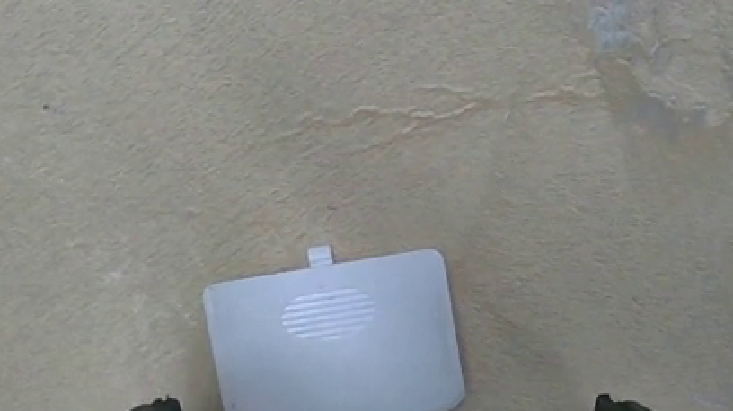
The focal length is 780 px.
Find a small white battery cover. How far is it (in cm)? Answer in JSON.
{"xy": [335, 341], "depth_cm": 15.7}
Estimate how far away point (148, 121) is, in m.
0.152
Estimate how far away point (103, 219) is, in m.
0.156
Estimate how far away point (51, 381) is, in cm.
16.4
